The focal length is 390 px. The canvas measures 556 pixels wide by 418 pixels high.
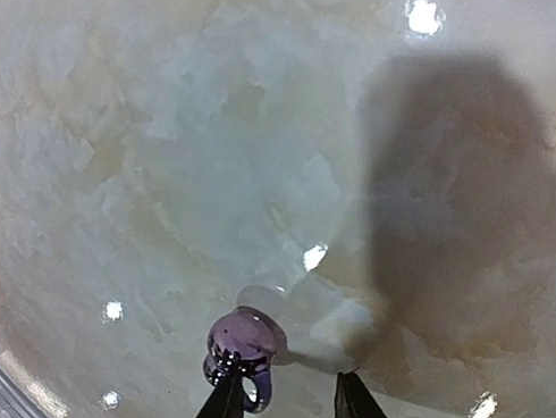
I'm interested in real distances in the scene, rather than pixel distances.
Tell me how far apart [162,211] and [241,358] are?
47 millimetres

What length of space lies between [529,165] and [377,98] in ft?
0.116

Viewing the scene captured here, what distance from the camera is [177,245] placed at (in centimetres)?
11.0

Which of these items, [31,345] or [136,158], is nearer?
[136,158]

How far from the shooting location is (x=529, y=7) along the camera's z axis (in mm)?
58

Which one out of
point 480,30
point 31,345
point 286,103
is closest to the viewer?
point 480,30

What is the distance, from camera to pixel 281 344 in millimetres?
106

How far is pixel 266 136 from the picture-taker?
89 millimetres

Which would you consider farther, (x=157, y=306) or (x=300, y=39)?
(x=157, y=306)

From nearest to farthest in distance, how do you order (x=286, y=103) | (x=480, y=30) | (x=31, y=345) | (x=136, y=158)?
1. (x=480, y=30)
2. (x=286, y=103)
3. (x=136, y=158)
4. (x=31, y=345)

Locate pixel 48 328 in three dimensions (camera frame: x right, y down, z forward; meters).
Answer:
(-0.114, 0.061, 0.164)

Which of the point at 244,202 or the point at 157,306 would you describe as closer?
the point at 244,202

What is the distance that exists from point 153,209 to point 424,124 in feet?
0.253

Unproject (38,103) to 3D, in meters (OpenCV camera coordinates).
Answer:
(-0.088, -0.037, 0.119)

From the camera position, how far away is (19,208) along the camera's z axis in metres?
0.143

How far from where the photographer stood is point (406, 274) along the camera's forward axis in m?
0.085

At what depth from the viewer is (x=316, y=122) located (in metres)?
0.083

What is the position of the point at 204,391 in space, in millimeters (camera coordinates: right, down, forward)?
(-26, 65, 127)

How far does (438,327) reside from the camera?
0.282 feet

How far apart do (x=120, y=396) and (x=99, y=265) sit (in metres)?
0.071

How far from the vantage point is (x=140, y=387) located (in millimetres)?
144

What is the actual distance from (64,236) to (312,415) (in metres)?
0.109

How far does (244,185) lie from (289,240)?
0.017m
